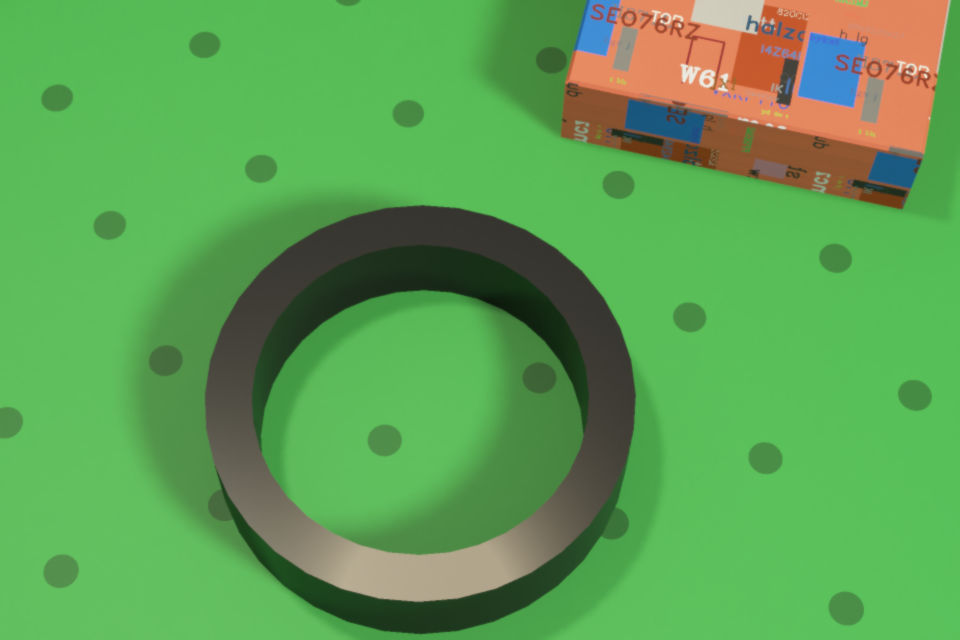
### In three-dimensional space, how far apart are the spot at (155, 159) and the spot at (534, 536)?
Roughly 5.7 inches in a straight line.

### Where along the depth axis is the spot at (611, 422), counting from the camera?
Looks like 18.2 inches.

### What's the camera's distance to the spot at (665, 290)?
19.8 inches, roughly.

### For this image, is the camera closer to the spot at (195, 96) or not, when compared with the spot at (534, 536)?
no

### So how far away from us is the spot at (620, 394) in this picture?
Looks like 18.3 inches.

### Give me the depth of the spot at (577, 376).
The depth is 19.0 inches.

